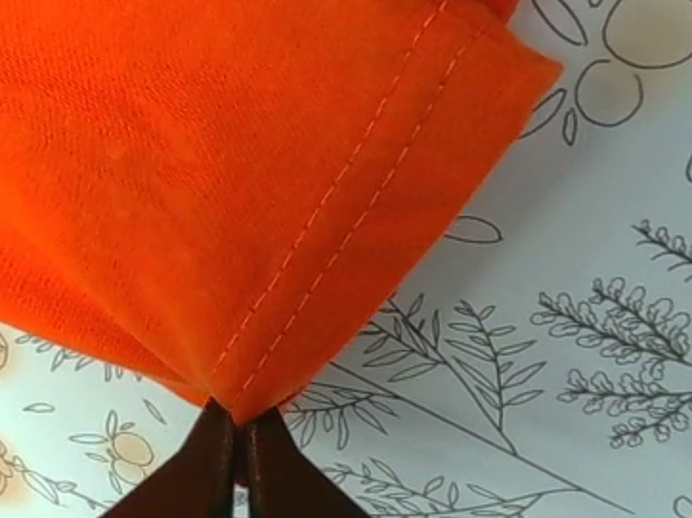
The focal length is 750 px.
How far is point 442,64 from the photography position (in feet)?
0.37

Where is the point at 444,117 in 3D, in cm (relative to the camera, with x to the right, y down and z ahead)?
(1.4, -2.1, 11.7)

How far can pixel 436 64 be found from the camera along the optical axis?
11.4cm

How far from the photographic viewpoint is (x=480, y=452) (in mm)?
148

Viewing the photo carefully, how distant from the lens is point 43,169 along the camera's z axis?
13.1 cm

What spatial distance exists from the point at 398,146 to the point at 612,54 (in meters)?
0.03

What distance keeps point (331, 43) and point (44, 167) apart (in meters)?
0.06

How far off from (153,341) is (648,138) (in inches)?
3.49

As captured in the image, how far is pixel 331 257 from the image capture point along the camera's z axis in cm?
12.7

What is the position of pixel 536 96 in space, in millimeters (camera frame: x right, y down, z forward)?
(27, -23, 115)

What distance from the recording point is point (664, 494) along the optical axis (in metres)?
0.14

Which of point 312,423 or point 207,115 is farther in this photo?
point 312,423

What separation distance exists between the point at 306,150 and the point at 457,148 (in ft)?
0.08

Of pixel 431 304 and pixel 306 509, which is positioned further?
pixel 431 304

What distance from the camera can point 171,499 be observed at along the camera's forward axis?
8.6 cm

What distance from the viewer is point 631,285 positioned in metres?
0.13

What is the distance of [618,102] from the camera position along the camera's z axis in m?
0.12

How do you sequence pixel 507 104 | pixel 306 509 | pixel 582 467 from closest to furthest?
pixel 306 509, pixel 507 104, pixel 582 467

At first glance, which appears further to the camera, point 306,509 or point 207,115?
point 207,115

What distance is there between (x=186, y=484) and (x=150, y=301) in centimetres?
5.0

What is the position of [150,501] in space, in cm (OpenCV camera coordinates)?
(-2.3, 2.9, 8.5)

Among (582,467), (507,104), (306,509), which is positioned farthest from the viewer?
(582,467)

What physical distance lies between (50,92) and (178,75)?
0.081 ft
